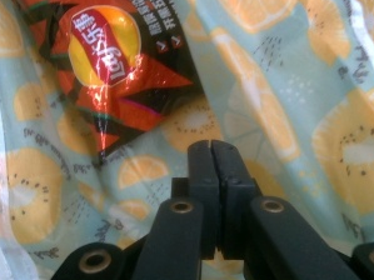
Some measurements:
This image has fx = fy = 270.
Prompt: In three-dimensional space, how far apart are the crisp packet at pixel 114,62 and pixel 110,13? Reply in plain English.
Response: Just about 1.1 inches.

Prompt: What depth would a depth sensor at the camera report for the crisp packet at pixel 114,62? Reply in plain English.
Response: Its depth is about 6.1 inches.

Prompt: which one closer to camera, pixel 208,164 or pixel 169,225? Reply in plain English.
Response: Going with pixel 169,225.

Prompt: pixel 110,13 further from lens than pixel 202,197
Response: Yep.

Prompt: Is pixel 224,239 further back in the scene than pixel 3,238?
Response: Nope.

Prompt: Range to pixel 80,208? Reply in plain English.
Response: I'd estimate 6.1 inches.

